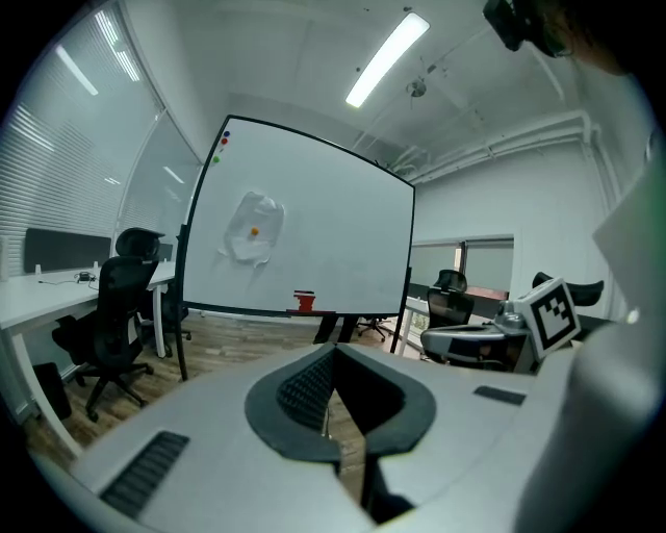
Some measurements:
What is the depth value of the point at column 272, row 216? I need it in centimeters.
63.5 centimeters.
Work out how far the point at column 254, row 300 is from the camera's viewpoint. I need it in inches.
24.7 inches.
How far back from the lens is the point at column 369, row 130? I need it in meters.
2.314 meters.
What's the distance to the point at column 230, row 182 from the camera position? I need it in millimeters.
555 millimeters.
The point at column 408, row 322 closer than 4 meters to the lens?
Yes.
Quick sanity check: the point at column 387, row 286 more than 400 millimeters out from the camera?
Yes.
